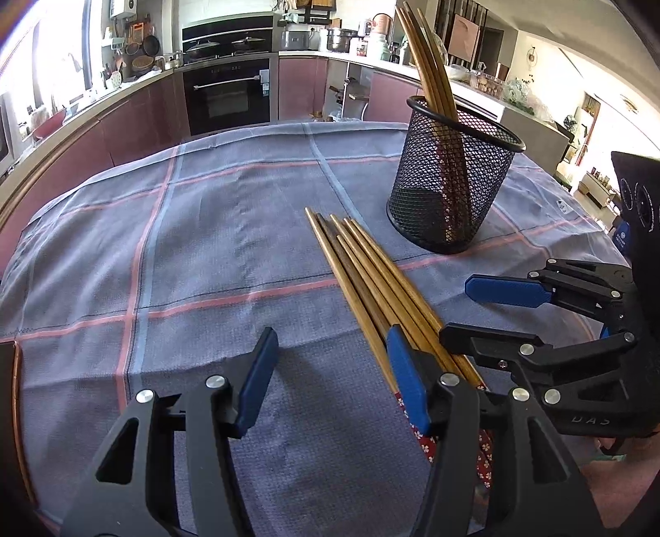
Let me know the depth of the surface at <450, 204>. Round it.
It's roughly 0.15m from the lens.
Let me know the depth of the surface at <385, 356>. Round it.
It's roughly 0.12m from the lens.
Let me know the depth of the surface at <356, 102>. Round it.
It's roughly 1.41m from the lens.
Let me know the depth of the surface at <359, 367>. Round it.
It's roughly 0.12m from the lens.
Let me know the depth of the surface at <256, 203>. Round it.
It's roughly 0.19m from the lens.
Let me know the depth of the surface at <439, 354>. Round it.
It's roughly 0.12m from the lens.
